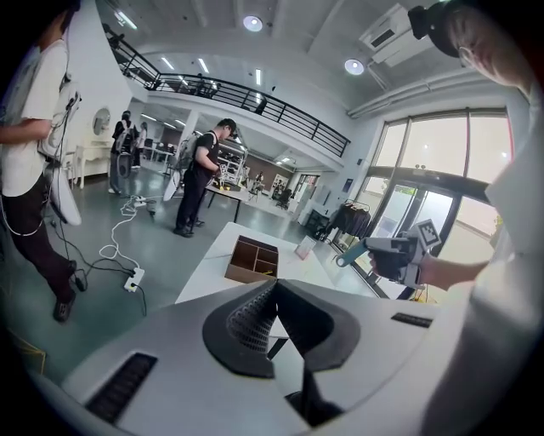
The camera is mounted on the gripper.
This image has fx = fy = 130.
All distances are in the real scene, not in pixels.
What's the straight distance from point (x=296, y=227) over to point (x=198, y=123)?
They're about 564.6 centimeters apart.
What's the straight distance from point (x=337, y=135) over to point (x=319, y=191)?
They're about 219.2 centimeters apart.
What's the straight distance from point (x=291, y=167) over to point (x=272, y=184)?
They're about 128.5 centimeters apart.
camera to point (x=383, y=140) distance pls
293.3 centimeters or so.
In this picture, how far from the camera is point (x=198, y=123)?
It's 413.3 centimeters away.
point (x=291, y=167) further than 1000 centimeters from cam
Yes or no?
No.
